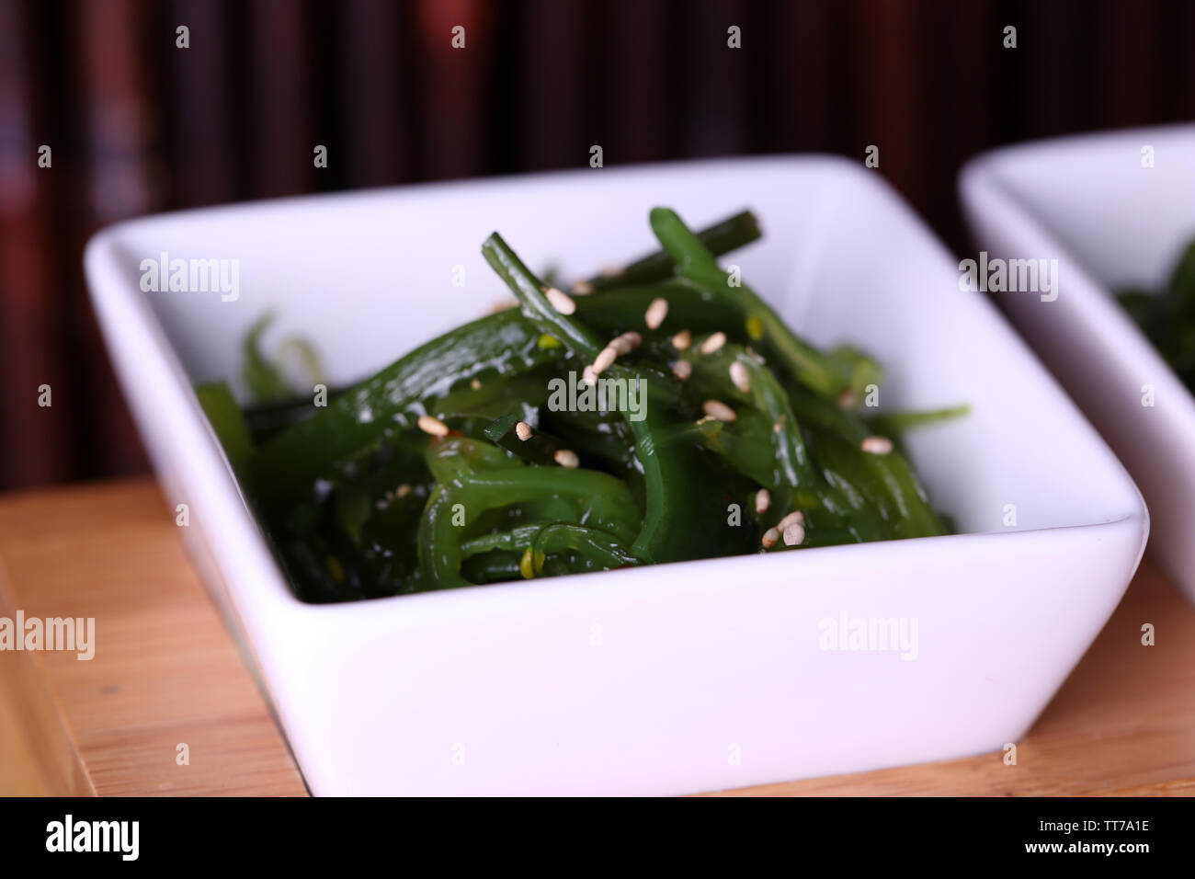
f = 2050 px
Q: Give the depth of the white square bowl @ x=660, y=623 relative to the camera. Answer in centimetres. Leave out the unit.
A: 20.9
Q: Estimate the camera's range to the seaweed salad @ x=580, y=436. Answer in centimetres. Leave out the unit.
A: 24.3
